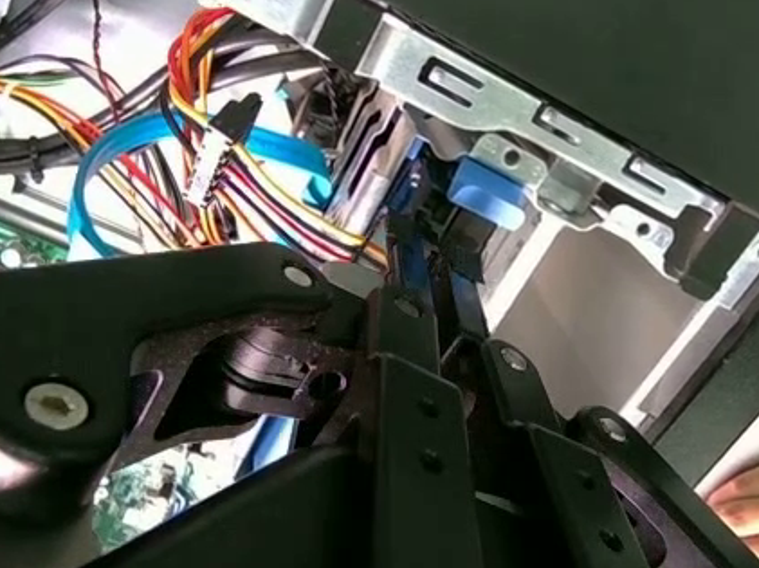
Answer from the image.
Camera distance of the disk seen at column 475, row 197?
15.8 centimeters from the camera.
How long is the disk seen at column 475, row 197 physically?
Roughly 1.8 centimeters.
